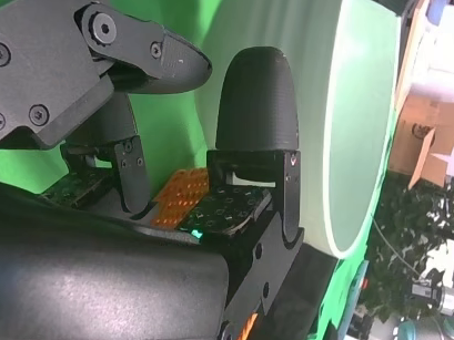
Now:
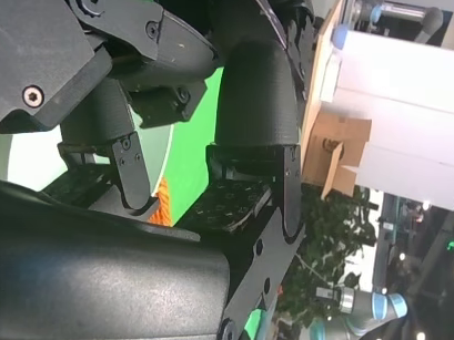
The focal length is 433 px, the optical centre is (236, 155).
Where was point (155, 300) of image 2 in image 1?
moved
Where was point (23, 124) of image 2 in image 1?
on the gripper
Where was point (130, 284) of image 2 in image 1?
moved
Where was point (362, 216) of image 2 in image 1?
[447, 209]
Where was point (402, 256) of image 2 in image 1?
out of view
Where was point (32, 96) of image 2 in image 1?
moved
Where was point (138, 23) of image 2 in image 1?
moved
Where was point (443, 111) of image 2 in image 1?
out of view
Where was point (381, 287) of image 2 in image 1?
out of view
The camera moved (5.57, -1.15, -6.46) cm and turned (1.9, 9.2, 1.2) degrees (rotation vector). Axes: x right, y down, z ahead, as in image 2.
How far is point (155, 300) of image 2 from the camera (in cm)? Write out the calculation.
In image 1: it moved, so can't triangulate
Estimated depth: about 8.5 cm
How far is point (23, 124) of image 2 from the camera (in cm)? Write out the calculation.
In image 1: it moves with the camera, so can't triangulate
Estimated depth: about 9.9 cm
